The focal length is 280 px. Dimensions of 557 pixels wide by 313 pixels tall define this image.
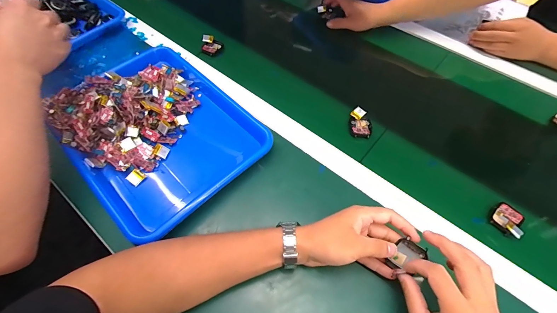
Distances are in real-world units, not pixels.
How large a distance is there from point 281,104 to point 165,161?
2.290 ft

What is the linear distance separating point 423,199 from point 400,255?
0.15m

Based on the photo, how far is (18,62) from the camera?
14.54 inches

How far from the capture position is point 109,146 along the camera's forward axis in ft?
1.42

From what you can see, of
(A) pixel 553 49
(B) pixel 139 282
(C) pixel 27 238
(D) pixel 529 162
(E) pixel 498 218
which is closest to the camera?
(B) pixel 139 282

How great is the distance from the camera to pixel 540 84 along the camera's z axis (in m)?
0.57

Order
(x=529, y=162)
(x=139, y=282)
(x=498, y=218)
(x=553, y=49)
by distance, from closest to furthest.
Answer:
(x=139, y=282), (x=498, y=218), (x=553, y=49), (x=529, y=162)

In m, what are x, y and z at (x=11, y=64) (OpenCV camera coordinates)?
(-0.344, -0.118, 0.355)

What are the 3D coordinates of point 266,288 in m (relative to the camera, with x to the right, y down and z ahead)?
(-0.015, 0.168, 0.350)

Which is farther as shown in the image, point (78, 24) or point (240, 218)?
point (78, 24)

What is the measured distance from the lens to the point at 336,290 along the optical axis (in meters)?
0.35

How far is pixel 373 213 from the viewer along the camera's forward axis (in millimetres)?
335

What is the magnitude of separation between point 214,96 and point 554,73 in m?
0.70

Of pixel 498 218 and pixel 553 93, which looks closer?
pixel 498 218

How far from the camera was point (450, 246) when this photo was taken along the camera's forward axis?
294 millimetres

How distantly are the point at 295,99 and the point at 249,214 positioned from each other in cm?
73.5

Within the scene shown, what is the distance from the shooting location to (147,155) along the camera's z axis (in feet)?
1.40

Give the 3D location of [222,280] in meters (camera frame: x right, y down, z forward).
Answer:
(-0.064, 0.144, 0.319)

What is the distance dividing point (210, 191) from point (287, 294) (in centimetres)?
16.9

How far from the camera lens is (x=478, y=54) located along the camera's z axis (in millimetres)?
612

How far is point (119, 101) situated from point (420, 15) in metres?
0.64

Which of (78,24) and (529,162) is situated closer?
(78,24)

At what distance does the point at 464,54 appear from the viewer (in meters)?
0.62
